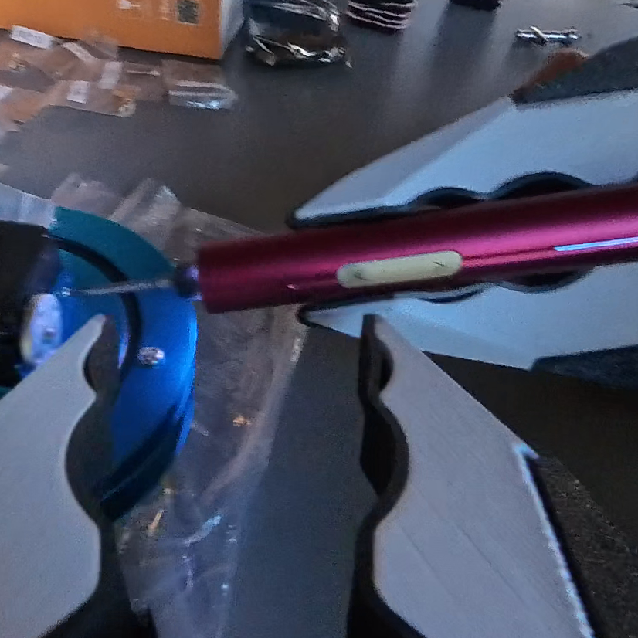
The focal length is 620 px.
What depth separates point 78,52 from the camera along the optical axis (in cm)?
43.6

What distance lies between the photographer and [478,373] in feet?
0.932

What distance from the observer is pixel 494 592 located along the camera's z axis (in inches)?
2.84

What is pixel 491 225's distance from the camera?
162mm

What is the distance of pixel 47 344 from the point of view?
14.9 cm

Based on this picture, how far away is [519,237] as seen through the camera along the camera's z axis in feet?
0.529

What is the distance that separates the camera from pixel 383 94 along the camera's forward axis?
1.478 ft

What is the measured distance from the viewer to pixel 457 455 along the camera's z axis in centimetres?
9.4
